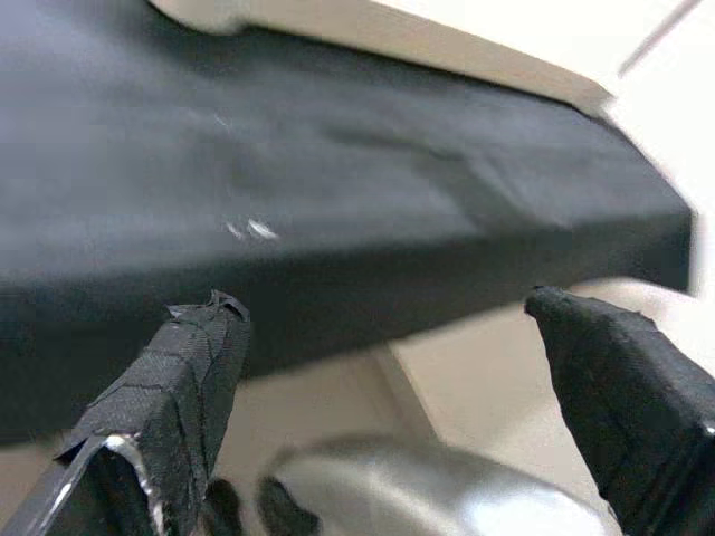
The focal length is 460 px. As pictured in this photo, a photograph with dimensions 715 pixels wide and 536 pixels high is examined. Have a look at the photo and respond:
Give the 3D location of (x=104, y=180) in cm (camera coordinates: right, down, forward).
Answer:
(-9.2, -3.2, 15.9)

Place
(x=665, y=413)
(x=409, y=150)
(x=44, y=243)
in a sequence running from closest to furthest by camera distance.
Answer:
(x=665, y=413) < (x=44, y=243) < (x=409, y=150)

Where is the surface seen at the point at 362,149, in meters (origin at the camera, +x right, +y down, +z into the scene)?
(0.000, -0.069, 0.258)

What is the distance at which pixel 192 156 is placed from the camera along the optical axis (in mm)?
186

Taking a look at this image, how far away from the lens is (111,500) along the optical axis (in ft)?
0.198

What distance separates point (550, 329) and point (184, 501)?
79 mm

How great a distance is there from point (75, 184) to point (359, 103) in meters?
0.181

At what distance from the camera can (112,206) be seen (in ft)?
0.509

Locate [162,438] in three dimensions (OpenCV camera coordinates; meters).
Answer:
(-0.028, 0.024, 0.064)

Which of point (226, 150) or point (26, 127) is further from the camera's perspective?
point (226, 150)

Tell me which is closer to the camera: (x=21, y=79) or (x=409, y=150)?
(x=21, y=79)

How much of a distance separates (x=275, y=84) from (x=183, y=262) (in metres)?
0.136

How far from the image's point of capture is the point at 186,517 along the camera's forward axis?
2.93 inches

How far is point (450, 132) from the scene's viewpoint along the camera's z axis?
32.8 centimetres

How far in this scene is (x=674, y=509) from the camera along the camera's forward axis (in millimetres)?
64

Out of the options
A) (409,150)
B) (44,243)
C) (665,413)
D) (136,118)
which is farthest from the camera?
(409,150)

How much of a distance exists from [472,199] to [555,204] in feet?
0.320

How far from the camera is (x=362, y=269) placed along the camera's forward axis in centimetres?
21.5

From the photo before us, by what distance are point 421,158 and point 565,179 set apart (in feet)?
0.572

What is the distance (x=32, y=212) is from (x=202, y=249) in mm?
53

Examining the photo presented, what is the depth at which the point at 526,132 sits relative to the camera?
41.1cm

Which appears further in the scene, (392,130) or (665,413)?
(392,130)

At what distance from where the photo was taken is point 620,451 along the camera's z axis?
0.073 metres
